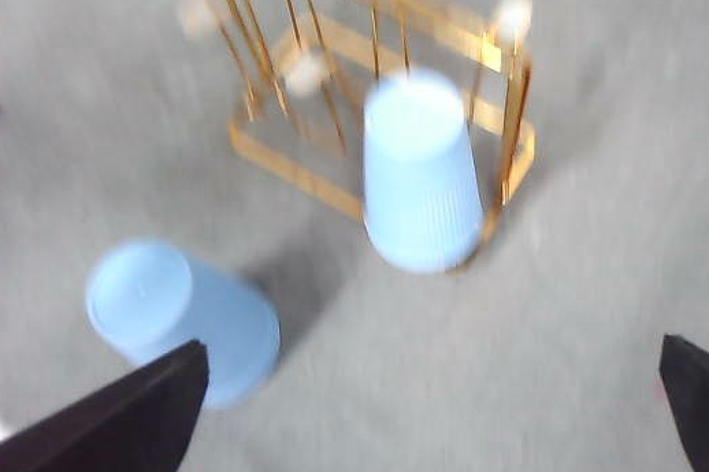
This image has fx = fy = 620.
Question: After a 410 mm push forward along its pointing axis, is the end effector still shy of the blue cup at 424,212?
Answer: no

Question: What lateral correction lines the TCP up with the blue cup at 424,212? No need to be exact.
Answer: My estimate is 6 mm to the left.

